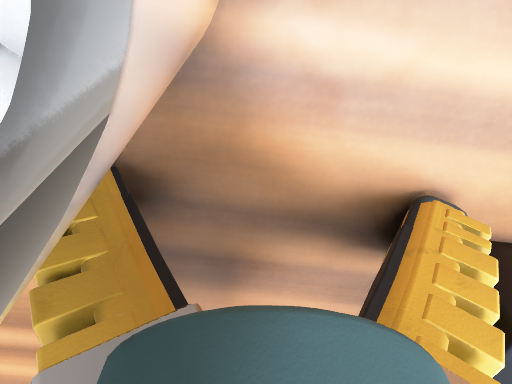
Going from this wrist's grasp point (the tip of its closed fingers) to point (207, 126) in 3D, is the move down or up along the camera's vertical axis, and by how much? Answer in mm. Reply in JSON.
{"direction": "up", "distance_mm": 30}

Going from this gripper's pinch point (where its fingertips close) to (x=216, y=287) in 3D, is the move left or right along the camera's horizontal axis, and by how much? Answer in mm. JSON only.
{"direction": "left", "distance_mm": 22}

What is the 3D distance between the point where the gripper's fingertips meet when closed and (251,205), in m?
0.006

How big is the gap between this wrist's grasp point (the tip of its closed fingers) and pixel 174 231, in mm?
39

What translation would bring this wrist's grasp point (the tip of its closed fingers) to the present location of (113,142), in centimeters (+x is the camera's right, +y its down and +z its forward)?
(-1.3, -1.2, -9.6)

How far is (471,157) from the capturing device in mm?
108

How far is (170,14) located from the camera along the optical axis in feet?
0.084

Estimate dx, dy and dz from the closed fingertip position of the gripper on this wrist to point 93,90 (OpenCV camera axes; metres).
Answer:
(-0.017, -0.017, -0.091)

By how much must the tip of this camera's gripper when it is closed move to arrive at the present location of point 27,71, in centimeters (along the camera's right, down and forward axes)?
(-1.5, -1.4, -10.2)

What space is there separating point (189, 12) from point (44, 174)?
2.3 centimetres

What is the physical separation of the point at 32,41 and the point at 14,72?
83 mm

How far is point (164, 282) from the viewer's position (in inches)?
2.74

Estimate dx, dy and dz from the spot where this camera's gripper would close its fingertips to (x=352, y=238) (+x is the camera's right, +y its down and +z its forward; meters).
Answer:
(0.037, 0.011, 0.012)

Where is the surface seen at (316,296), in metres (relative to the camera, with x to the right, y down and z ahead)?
(0.029, 0.051, 0.151)

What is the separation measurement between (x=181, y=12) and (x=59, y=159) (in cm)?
1.8

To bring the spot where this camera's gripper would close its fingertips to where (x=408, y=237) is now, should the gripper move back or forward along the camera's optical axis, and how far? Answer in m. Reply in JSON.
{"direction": "back", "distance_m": 0.024}

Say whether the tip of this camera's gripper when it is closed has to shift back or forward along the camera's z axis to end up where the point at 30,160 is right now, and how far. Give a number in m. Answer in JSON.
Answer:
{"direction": "back", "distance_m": 0.097}

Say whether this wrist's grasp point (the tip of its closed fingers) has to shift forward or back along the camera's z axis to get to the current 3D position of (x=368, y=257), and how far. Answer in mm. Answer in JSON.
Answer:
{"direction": "forward", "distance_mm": 18}

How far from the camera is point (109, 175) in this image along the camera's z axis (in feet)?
0.324

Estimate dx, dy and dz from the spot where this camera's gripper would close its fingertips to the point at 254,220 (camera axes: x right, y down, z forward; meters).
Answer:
(-0.004, 0.003, 0.006)
